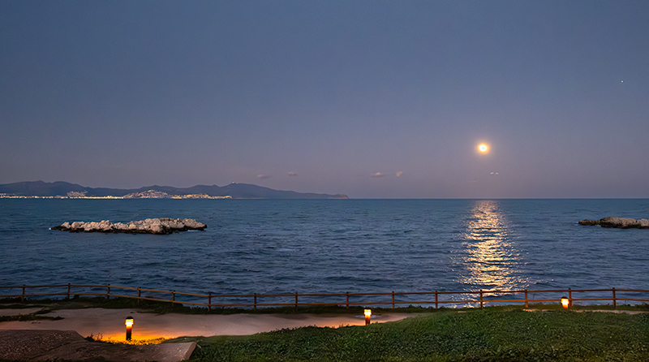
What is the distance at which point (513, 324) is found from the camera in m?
13.7

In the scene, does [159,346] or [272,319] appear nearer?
[159,346]

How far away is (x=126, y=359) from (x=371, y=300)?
1953 cm

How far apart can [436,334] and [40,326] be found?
15926mm

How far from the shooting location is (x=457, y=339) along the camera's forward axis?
40.9 feet

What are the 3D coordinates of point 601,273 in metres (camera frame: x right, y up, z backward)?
(27.27, -9.14, -38.03)

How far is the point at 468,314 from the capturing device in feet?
49.5

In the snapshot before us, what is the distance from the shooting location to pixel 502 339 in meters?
12.2

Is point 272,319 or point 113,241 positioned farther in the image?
point 113,241

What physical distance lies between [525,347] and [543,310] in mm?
7814

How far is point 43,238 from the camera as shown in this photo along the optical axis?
6775cm

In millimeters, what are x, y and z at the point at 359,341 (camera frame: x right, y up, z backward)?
(1146, -5203, -12547)

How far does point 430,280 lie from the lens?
3462 centimetres

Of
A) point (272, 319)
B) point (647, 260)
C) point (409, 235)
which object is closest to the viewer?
point (272, 319)

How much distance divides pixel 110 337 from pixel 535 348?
14913 mm

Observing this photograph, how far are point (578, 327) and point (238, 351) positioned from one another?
1132 centimetres

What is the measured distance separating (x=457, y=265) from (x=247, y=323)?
104ft

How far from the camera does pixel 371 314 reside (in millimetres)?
18547

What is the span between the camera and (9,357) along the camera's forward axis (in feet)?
34.8

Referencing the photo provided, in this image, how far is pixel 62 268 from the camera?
40.4 metres

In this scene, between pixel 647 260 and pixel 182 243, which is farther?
pixel 182 243

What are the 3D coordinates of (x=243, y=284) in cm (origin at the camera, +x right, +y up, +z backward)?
(-688, -882, -3294)

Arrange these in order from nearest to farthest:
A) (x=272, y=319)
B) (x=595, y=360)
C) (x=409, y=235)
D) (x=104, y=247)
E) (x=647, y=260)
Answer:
(x=595, y=360) < (x=272, y=319) < (x=647, y=260) < (x=104, y=247) < (x=409, y=235)
